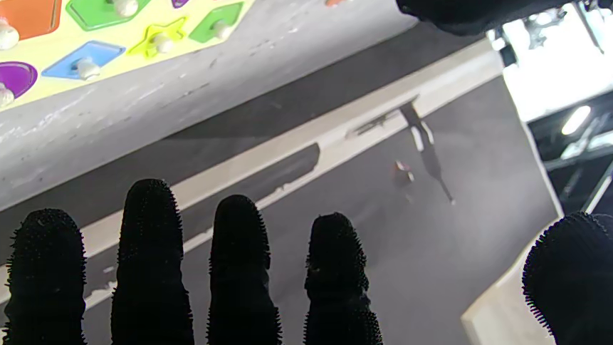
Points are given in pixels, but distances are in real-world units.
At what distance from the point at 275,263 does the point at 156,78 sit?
392mm

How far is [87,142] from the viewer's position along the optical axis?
398 millimetres

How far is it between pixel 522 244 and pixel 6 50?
1160mm

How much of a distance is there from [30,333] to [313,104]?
0.707m

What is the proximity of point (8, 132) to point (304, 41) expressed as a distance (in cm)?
37.6

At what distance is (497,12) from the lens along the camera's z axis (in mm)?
349

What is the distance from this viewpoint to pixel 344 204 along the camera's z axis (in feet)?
2.494

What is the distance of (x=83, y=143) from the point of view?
0.396m

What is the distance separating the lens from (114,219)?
0.509 m

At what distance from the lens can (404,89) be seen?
0.921m

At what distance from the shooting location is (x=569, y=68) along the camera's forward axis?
4.440 meters

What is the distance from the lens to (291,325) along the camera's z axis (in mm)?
641

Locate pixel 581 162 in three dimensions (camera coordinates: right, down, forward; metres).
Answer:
(2.935, -0.091, 4.722)

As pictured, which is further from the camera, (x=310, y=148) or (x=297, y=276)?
(x=310, y=148)

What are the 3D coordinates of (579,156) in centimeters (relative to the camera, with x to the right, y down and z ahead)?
(293.7, -15.4, 475.3)

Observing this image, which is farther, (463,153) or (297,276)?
(463,153)

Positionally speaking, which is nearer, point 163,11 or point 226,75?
point 163,11

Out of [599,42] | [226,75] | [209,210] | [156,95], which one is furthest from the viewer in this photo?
[599,42]

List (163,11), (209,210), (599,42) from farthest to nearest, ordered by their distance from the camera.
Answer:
1. (599,42)
2. (209,210)
3. (163,11)

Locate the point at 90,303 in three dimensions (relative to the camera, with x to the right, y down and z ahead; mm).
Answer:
(-290, 176, 476)

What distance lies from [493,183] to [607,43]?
13.282 ft

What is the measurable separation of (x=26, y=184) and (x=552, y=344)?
1232 millimetres

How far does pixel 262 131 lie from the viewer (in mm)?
685
